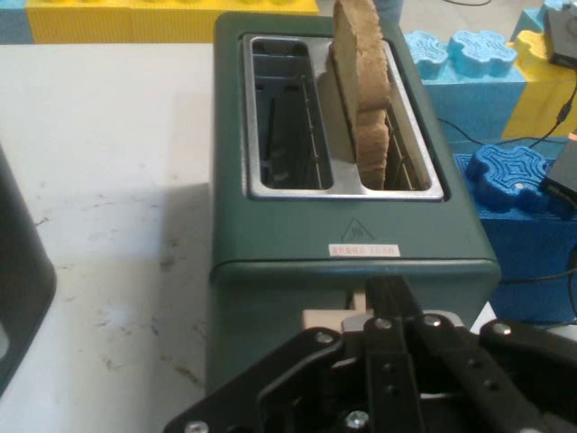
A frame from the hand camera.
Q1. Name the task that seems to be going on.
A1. Toasting bread

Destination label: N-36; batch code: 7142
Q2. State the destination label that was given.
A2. The destination label is N-36.

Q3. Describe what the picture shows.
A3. A black robotic gripper is at the front of a green two-slot toaster with bread sticking out of its right slot, on a white surface with large blue and yellow blocks nearby.

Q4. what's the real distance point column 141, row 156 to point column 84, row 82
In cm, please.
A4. 13.0 cm

